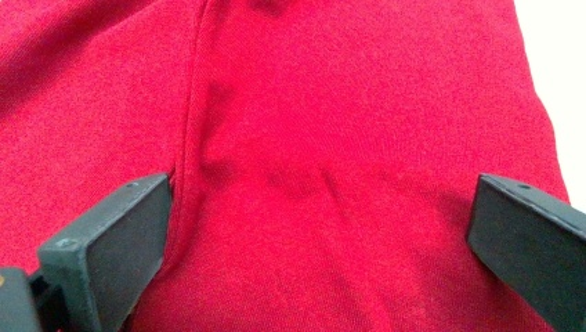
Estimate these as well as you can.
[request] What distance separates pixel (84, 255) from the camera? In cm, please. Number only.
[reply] 5.3
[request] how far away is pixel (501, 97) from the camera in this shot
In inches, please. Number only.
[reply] 4.1
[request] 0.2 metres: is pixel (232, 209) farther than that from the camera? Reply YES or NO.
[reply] NO.
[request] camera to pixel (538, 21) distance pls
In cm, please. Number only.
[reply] 14.0
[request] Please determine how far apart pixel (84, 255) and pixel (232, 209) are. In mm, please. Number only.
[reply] 45
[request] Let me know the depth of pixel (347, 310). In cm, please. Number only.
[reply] 8.2
